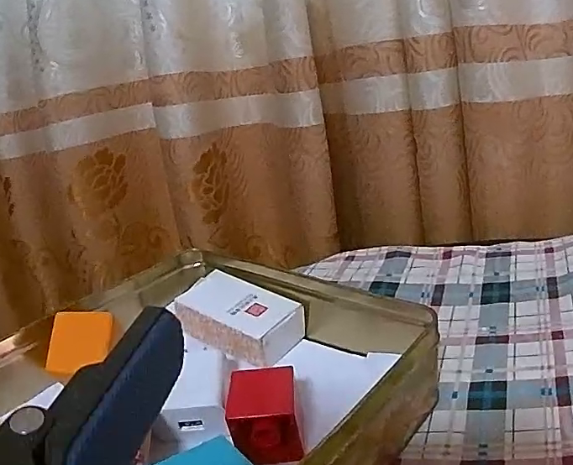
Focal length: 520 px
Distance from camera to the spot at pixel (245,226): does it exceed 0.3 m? yes
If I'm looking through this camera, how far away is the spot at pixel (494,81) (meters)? 0.394 m
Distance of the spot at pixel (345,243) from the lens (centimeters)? 53.6 cm
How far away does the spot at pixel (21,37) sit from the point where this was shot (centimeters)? 62.6 cm
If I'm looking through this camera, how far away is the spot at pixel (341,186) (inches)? 20.5 in
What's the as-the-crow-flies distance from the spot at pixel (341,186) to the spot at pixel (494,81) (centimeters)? 19.0 cm
